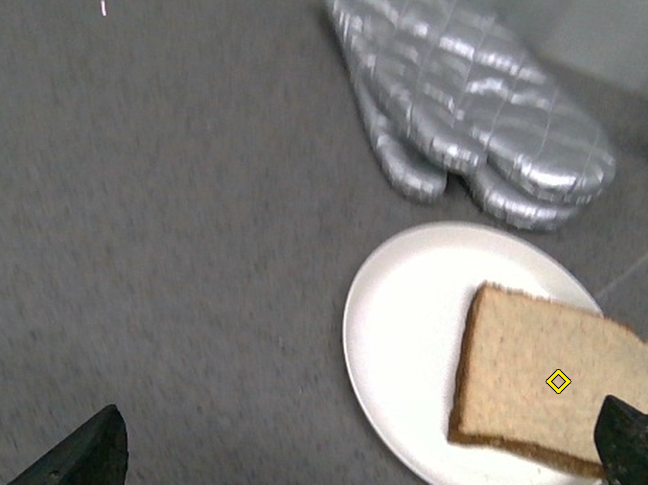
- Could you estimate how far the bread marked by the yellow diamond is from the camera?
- 13.1 inches
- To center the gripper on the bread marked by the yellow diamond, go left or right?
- Right
